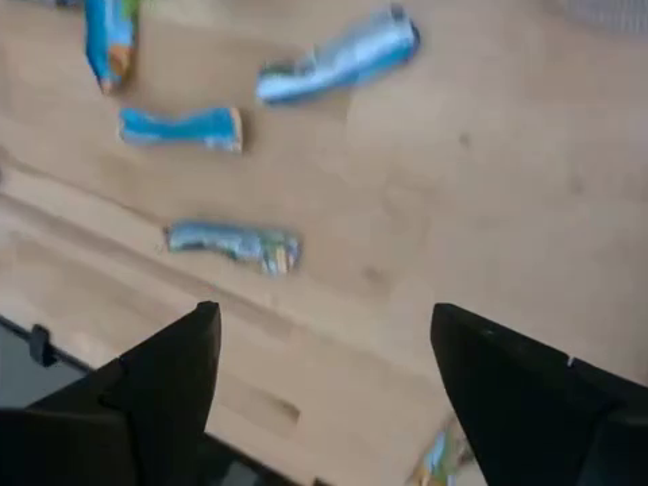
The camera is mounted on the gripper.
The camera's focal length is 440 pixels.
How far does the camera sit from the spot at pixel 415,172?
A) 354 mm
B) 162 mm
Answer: A
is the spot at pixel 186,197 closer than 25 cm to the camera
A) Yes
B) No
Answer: B
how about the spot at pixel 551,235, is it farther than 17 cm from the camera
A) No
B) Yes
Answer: B
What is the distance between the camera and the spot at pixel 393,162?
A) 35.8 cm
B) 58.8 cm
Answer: A
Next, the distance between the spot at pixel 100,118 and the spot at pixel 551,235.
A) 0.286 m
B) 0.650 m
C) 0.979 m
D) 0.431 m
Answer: D
